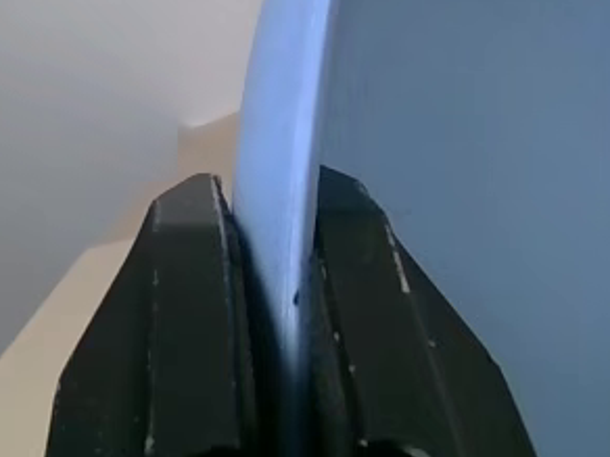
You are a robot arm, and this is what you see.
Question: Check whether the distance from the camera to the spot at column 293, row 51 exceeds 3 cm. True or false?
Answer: true

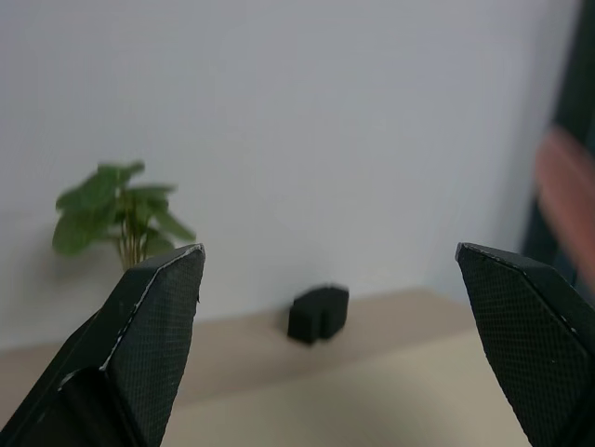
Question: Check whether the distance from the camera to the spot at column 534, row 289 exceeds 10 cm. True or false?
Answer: false

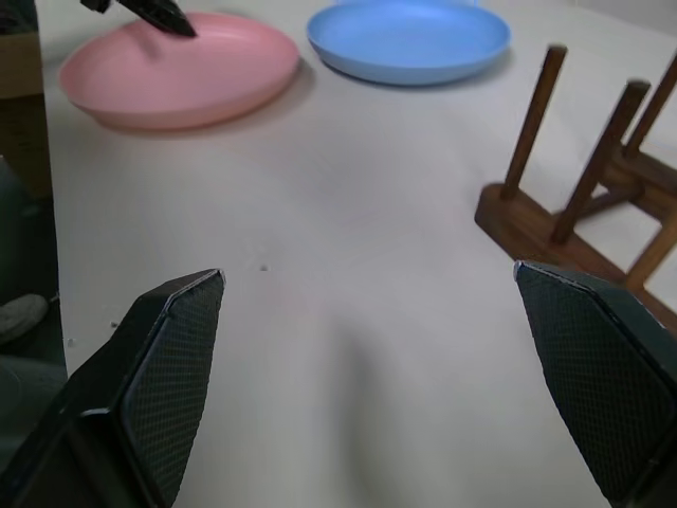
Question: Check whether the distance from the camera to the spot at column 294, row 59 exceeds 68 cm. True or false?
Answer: false

